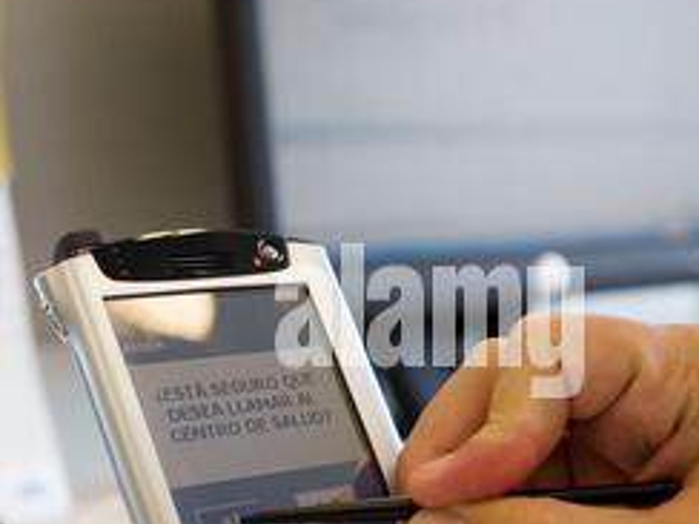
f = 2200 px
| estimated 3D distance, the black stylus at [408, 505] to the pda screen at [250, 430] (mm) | 39 |
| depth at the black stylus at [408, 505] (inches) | 17.7 |
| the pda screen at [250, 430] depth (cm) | 46.3 |
